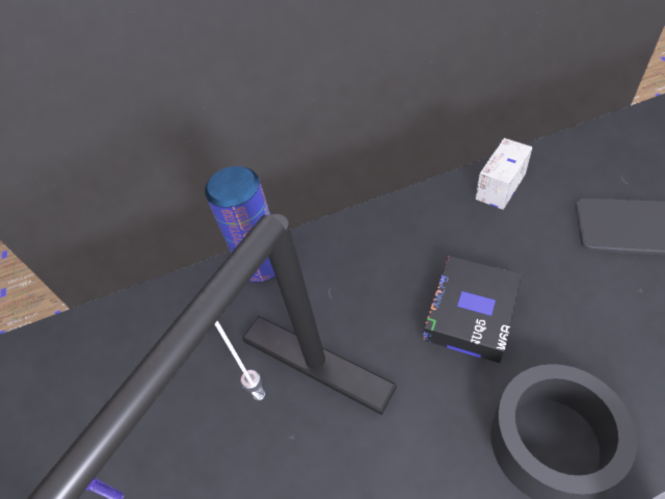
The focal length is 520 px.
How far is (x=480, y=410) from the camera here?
46.7 cm

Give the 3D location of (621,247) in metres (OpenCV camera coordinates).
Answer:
(0.305, -0.002, 0.545)

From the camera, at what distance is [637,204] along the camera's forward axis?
57.7 cm

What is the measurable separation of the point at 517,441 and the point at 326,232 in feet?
1.016

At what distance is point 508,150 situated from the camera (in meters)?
0.598

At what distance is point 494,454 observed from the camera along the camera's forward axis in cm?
44.3

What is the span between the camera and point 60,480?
9.68 inches

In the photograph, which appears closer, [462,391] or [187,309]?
[187,309]

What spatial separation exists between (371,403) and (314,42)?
58.7 cm

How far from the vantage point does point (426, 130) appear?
1.052 metres

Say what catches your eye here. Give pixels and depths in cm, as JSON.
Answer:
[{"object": "can", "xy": [238, 208], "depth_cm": 47.8}, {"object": "bolt", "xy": [257, 383], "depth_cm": 40.2}, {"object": "box", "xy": [503, 173], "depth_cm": 57.7}]

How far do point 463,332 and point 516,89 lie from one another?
74.8cm

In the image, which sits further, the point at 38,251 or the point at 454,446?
the point at 38,251

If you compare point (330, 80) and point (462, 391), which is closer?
point (462, 391)

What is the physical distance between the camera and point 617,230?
0.559 metres

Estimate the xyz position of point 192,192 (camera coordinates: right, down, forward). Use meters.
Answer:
(-0.257, -0.104, 0.951)

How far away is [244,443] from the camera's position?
472mm

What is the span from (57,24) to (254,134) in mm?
334
